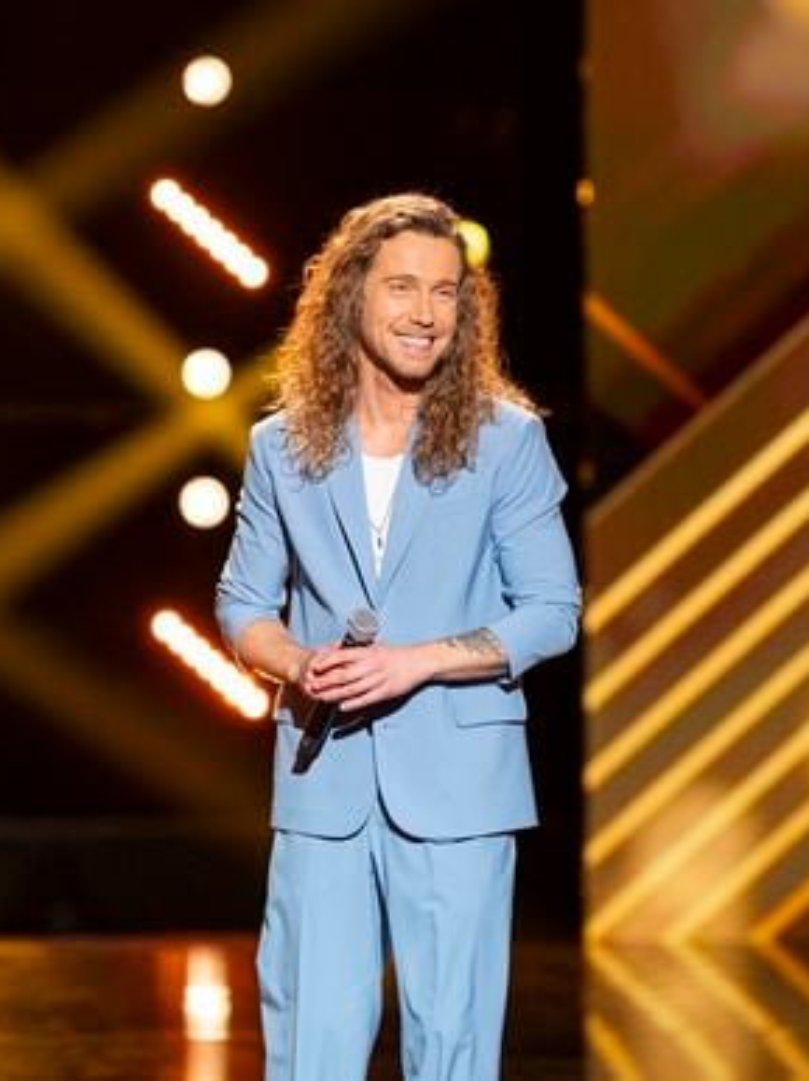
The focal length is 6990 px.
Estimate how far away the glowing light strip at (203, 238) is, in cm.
1665.6
